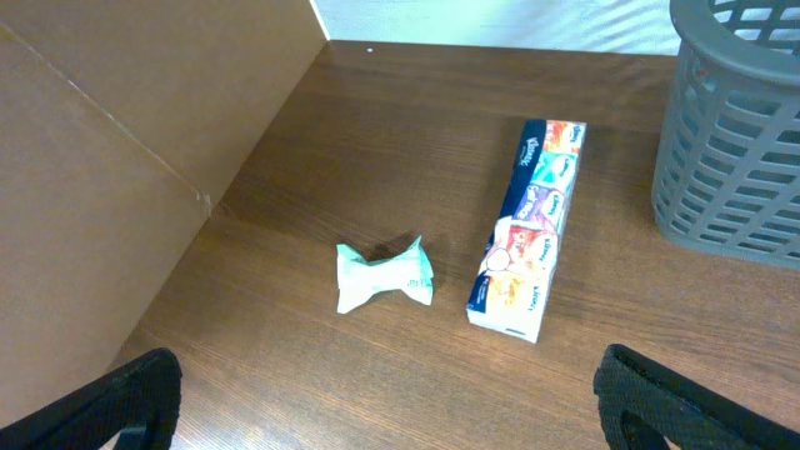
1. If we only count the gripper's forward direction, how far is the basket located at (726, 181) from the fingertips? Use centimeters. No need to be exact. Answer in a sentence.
The gripper's remaining advance to be level with the basket located at (726, 181) is 22 cm.
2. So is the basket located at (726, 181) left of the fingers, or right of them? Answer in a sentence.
Horizontally, the basket located at (726, 181) is offset from the gripper to the right.
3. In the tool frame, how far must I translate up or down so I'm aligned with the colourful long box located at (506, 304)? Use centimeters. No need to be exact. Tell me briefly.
It's 18 cm down.
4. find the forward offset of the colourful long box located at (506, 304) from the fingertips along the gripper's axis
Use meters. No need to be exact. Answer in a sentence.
Along the tool axis, the colourful long box located at (506, 304) sits beyond the tool tip by 0.26 m.
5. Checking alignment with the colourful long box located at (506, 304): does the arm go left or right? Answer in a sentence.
To reach the colourful long box located at (506, 304), the hand has to go right.
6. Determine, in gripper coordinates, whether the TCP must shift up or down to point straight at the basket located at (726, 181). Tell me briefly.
You'd move down.
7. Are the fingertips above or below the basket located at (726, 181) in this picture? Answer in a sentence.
In the picture, the fingertips are below the basket located at (726, 181).
